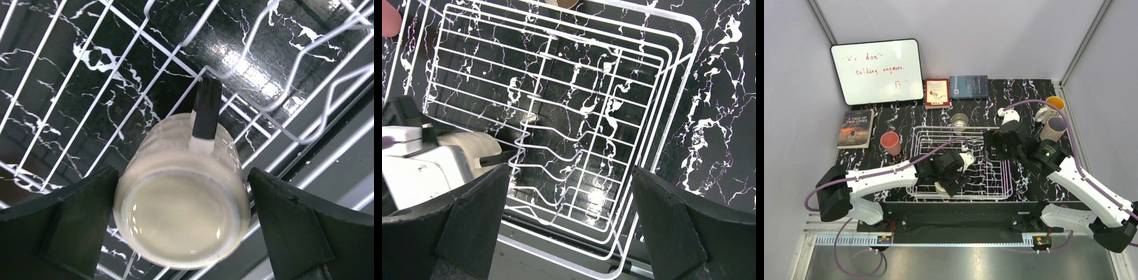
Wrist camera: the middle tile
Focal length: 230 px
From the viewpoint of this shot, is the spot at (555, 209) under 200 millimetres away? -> No
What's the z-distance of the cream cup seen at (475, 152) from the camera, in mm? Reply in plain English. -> In camera coordinates, the cream cup seen at (475, 152) has a depth of 303 millimetres.
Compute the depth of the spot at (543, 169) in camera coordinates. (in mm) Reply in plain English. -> From where the picture was taken, the spot at (543, 169) is about 385 millimetres away.
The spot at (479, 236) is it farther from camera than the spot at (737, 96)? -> No
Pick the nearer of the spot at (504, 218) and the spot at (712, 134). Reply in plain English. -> Looking at the spot at (504, 218) and the spot at (712, 134), what sits nearer the lens is the spot at (712, 134).
